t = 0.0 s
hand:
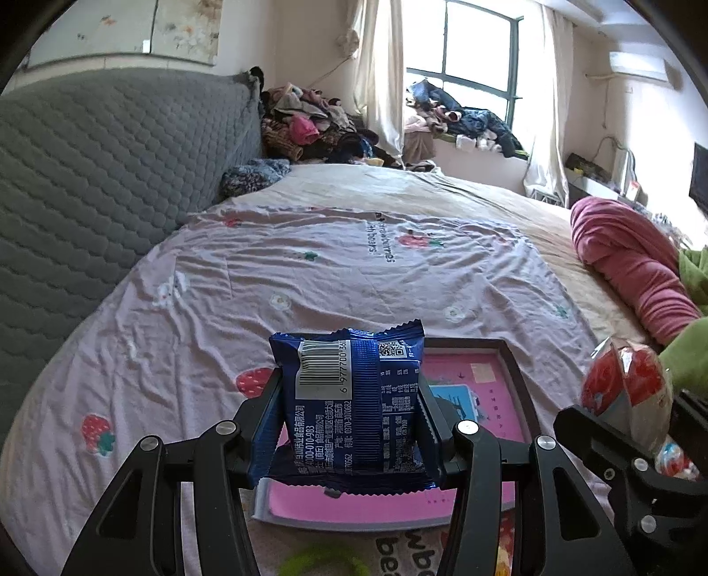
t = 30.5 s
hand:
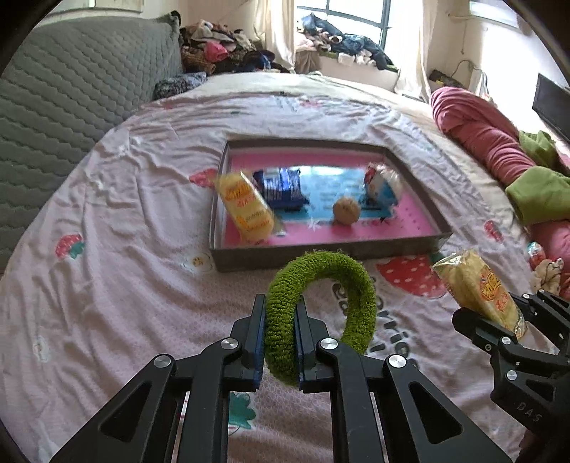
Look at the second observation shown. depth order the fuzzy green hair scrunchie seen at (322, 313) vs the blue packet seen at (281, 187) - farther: The blue packet.
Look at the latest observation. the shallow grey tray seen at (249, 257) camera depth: 20.9 centimetres.
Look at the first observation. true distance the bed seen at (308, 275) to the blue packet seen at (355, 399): 39.6 centimetres.
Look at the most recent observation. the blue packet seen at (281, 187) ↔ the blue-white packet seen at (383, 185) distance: 13.4 centimetres.
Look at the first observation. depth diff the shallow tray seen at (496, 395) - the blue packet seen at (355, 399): 20.6 centimetres.
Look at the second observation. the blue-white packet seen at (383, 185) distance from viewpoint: 26.1 centimetres.
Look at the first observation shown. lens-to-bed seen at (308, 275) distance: 47.7 centimetres.
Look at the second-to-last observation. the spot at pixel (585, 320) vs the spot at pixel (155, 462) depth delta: 35.0 centimetres.
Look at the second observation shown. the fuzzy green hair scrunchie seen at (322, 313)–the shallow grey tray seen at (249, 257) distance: 8.8 centimetres.
